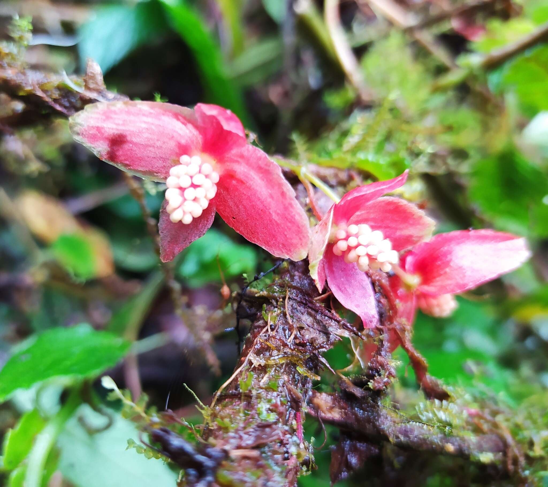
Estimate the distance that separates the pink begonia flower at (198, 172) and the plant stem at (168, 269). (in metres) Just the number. 0.020
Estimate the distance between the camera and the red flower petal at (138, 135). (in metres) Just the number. 0.044
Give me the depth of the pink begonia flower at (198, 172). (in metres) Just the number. 0.044
